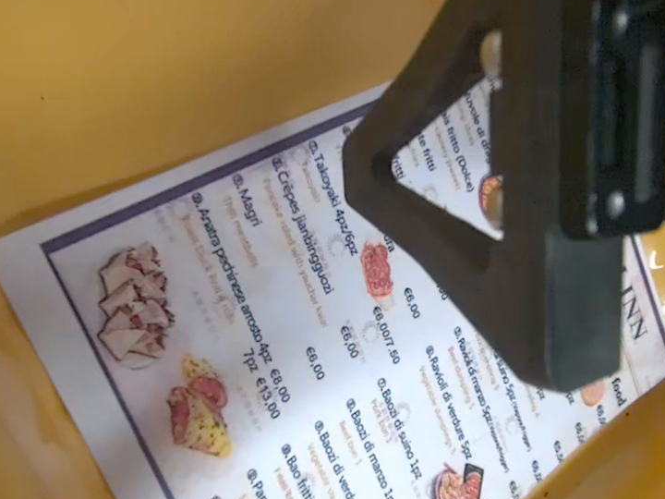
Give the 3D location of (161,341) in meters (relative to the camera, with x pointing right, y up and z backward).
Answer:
(-0.045, -0.023, -0.161)

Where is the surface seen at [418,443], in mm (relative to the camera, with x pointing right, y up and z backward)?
(28, -58, -192)

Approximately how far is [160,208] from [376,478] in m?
0.098

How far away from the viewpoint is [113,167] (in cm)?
16.3

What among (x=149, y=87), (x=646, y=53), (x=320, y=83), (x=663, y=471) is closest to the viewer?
(x=646, y=53)

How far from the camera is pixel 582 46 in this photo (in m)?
0.089

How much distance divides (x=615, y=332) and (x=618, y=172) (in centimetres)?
2.6

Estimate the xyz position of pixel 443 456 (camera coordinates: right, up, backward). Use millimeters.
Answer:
(37, -64, -196)

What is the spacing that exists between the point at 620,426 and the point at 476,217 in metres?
0.100

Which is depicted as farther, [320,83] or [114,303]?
[320,83]

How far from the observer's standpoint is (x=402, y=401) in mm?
191

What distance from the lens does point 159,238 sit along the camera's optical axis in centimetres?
16.5

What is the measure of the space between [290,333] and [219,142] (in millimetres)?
53

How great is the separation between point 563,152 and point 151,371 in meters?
0.113

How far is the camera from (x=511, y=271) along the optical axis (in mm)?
104

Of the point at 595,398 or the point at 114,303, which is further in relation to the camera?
the point at 595,398

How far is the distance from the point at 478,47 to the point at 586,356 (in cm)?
5.3

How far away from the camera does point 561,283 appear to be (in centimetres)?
9.6

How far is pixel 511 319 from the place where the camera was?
106 mm

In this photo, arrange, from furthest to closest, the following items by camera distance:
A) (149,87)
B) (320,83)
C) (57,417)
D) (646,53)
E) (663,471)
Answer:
1. (663,471)
2. (320,83)
3. (149,87)
4. (57,417)
5. (646,53)

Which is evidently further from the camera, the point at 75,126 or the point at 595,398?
the point at 595,398

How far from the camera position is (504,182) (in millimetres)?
102

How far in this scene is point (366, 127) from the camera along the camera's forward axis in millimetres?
145
